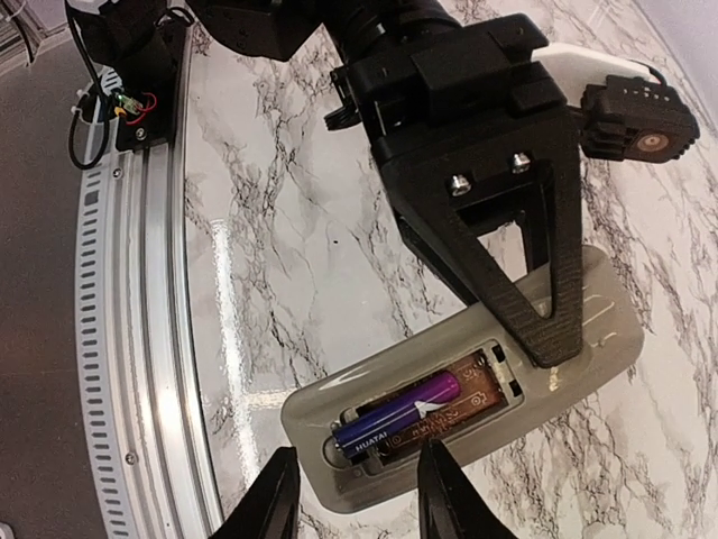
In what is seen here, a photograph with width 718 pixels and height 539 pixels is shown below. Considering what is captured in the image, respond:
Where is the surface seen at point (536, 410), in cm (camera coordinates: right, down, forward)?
(6.1, 4.7, 11.0)

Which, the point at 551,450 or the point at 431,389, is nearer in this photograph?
the point at 431,389

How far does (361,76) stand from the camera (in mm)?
102

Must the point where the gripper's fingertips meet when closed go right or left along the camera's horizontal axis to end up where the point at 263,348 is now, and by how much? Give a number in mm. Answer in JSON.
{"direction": "left", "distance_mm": 72}

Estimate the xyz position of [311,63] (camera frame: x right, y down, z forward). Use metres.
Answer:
(-0.042, -0.216, 0.372)

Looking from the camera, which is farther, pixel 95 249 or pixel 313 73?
pixel 313 73

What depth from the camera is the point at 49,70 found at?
1.279ft

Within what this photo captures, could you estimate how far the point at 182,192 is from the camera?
33.5 cm

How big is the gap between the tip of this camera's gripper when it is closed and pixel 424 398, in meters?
0.032

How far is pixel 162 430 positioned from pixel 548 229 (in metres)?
0.319

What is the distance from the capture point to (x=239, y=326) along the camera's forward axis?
0.305 meters

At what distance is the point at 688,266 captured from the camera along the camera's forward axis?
0.315m

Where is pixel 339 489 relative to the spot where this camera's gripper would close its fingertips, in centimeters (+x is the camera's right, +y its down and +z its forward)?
(-0.6, 2.3, 2.0)

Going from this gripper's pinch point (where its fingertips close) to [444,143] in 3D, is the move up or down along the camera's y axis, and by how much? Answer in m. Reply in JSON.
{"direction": "up", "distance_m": 0.088}

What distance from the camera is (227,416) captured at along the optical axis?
0.287 m

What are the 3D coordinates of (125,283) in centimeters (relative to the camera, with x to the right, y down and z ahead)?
(-20.5, 1.5, 31.1)

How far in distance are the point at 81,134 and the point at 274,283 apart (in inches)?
12.03

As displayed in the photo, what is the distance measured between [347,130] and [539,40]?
26.7 cm

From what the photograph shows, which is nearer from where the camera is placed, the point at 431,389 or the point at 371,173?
the point at 431,389

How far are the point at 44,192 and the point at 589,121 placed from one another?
19.44 inches

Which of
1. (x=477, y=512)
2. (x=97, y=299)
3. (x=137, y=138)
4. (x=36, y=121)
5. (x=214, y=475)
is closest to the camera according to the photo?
(x=477, y=512)

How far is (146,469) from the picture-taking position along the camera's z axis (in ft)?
0.893

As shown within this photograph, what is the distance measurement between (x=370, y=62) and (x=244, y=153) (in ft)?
0.880

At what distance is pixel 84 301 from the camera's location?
12.17 inches

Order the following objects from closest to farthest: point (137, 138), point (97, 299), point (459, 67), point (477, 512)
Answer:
point (477, 512), point (459, 67), point (97, 299), point (137, 138)

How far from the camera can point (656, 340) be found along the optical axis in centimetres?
29.6

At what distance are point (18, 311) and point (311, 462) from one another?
1.283ft
